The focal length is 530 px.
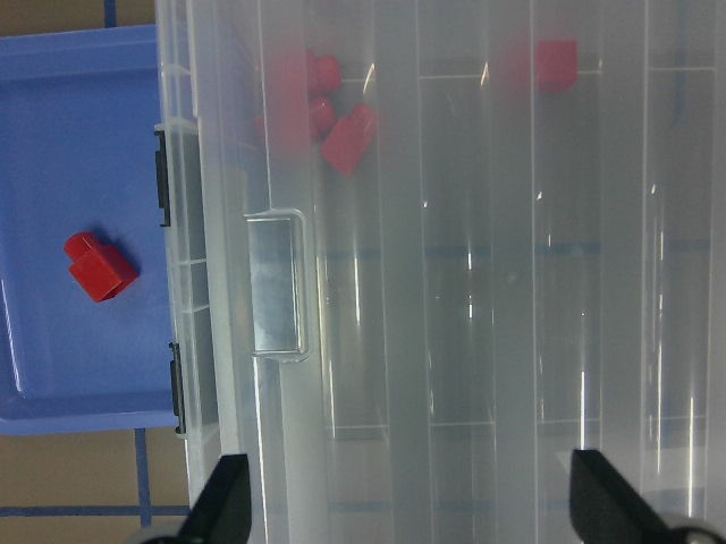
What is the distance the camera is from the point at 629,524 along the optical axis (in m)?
0.112

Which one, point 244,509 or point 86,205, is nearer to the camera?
point 244,509

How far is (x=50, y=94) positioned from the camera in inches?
17.29

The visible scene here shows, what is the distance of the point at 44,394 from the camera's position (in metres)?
0.465

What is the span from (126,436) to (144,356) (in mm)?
75

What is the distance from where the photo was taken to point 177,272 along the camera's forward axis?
0.270m

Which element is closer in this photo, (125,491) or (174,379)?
(174,379)

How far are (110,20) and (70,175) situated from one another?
132 mm

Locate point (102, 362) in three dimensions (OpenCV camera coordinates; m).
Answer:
(-0.231, 0.077, 0.462)

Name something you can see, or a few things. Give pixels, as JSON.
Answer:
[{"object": "lid handle", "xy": [278, 285]}]

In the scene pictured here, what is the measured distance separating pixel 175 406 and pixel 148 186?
9.28 inches

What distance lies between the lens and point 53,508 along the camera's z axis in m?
0.478

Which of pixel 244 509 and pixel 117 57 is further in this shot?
pixel 117 57

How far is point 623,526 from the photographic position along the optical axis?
114mm

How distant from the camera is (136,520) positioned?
477 millimetres

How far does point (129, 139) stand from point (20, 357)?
216 mm

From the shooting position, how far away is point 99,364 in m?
0.462

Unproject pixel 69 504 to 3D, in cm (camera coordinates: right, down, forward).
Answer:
(-27.0, 21.0, 47.7)
